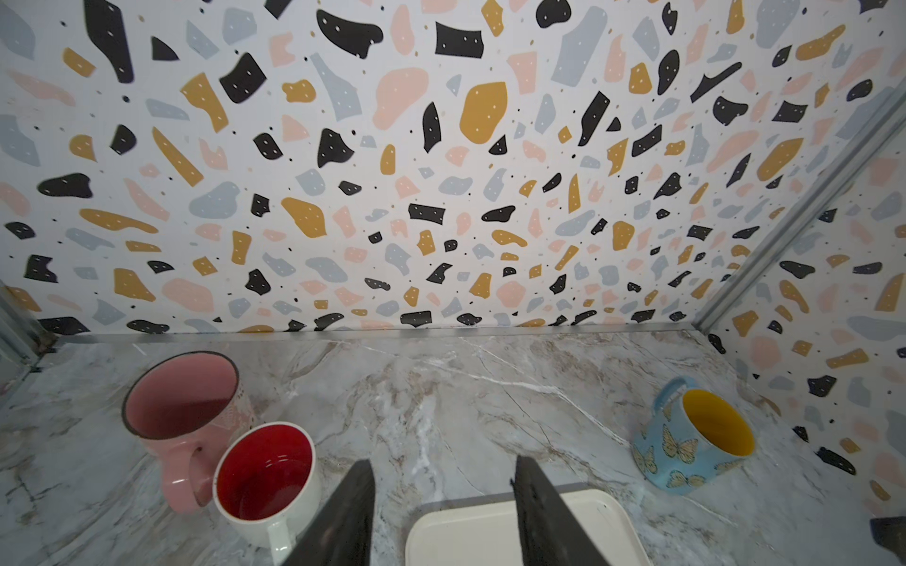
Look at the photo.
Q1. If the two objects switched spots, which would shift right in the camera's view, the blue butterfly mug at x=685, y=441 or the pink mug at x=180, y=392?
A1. the pink mug

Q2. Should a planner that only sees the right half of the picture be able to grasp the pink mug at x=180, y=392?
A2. no

